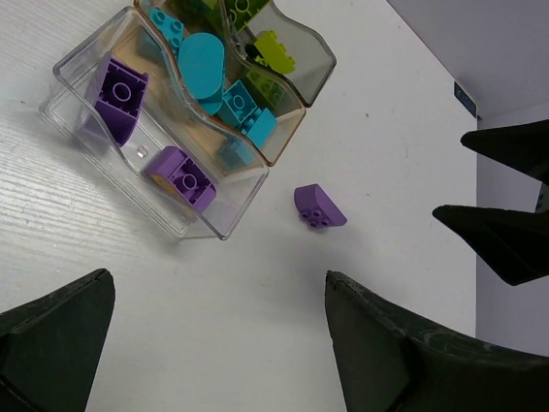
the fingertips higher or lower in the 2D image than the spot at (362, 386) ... Higher.
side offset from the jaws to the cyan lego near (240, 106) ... 0.5 inches right.
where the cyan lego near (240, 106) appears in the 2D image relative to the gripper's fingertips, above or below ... Above.
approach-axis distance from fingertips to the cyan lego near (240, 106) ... 9.8 inches.
